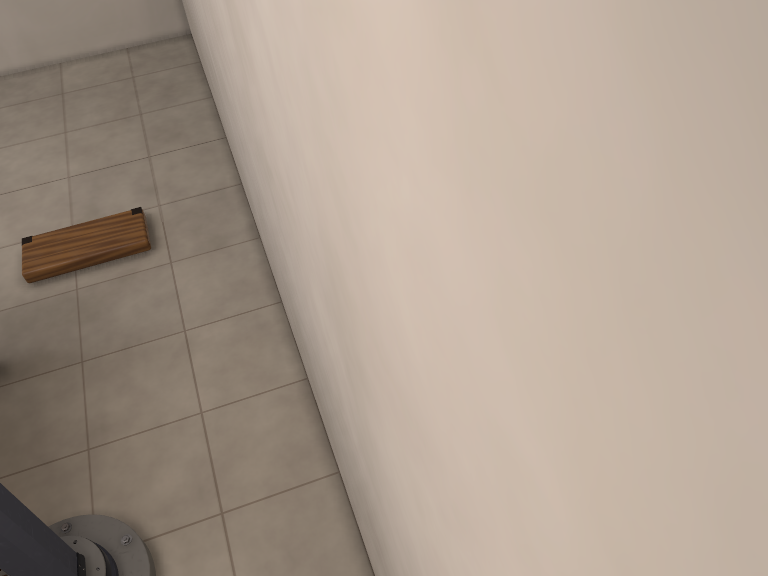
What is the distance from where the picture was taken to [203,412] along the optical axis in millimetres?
1845

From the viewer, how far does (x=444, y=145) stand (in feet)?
0.716

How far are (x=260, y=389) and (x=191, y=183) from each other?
37.87 inches

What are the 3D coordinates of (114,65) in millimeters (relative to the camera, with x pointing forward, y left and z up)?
(3059, 1206, 996)

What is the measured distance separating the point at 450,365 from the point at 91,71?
10.512 ft

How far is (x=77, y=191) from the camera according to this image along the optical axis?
2.491 m

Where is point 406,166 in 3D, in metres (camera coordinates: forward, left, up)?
(0.269, -0.009, 0.048)

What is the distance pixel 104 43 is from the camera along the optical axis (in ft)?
10.192

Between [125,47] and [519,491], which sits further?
[125,47]

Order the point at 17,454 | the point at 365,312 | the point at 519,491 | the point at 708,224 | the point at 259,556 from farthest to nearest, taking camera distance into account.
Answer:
the point at 17,454 → the point at 259,556 → the point at 365,312 → the point at 519,491 → the point at 708,224

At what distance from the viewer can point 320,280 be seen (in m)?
0.740

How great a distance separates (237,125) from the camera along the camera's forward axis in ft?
4.983

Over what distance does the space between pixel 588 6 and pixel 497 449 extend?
181mm

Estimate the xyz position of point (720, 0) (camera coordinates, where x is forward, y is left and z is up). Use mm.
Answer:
(92, -45, 39)

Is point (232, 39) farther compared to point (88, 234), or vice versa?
point (88, 234)

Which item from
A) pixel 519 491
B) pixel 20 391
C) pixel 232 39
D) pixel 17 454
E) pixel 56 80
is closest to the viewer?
pixel 519 491

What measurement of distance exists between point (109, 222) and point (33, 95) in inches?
41.58

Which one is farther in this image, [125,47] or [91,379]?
[125,47]

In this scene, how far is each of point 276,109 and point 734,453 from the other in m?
0.600

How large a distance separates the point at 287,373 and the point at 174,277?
1.811ft

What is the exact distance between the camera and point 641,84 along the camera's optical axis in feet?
0.373

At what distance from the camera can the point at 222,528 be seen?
1.630 m

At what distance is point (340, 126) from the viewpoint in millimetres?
375
